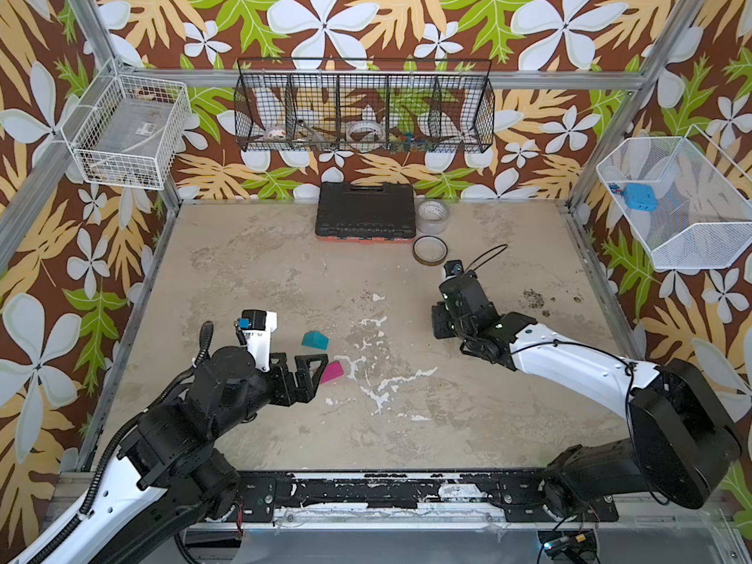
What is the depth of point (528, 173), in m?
1.184
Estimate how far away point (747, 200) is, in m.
0.701
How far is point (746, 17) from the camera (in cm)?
72.4
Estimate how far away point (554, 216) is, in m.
1.213
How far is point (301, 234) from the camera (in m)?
1.159
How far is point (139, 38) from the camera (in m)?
0.896
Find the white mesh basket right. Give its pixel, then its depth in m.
(690, 207), 0.828 m
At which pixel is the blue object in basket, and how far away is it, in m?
(638, 197), 0.877 m
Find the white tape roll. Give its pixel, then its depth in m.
(363, 131), 1.007 m
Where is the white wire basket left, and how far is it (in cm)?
(127, 131), 87.1 cm
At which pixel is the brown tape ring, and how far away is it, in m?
(428, 250), 1.106 m
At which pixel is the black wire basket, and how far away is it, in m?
(291, 105), 0.988 m
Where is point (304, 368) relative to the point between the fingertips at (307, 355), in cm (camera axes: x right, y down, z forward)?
0.6, -0.8, -9.8
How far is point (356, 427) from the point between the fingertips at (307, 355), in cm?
23.1
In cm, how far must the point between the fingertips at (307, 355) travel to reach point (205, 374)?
23.7
